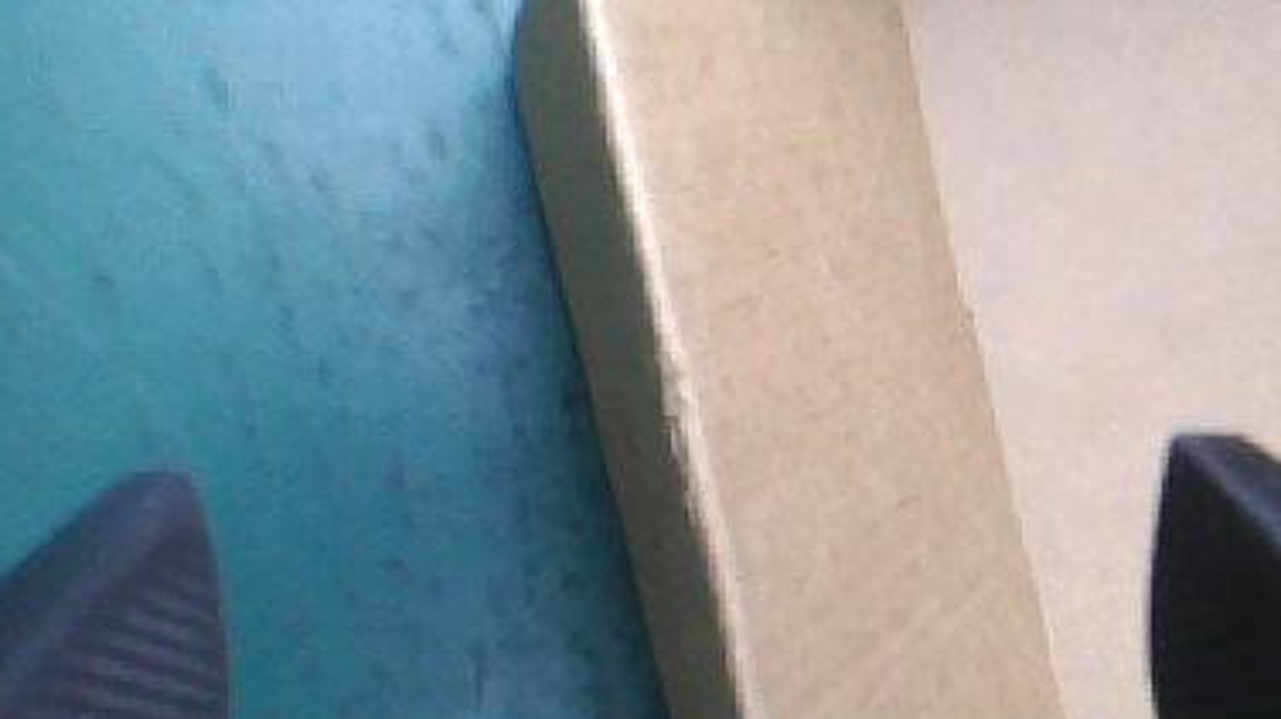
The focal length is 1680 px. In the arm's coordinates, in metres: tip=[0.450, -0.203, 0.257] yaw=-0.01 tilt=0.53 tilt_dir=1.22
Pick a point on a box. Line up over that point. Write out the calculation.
Box: at (1033, 83)
Spot straight below the gripper: (486, 455)
Offset right in the picture ≈ 0.101 m
Offset up in the picture ≈ 0.064 m
Picture right, in the arm's axes = (cos(yaw), sin(yaw)) = (cos(-0.01), sin(-0.01)) = (1.000, -0.010)
Picture up, in the arm's axes = (-sin(yaw), cos(yaw)) = (0.010, 1.000)
Move = offset right × picture right + offset up × picture up = 0.101 × (1.000, -0.010) + 0.064 × (0.010, 1.000) = (0.102, 0.063) m
New position = tip + move = (0.450, -0.203) + (0.102, 0.063) = (0.552, -0.140) m
Length of the move = √(0.102² + 0.063²) = 0.120 m
Lined up to begin with (within 0.02 m)? 0.120 ≥ 0.02, so no
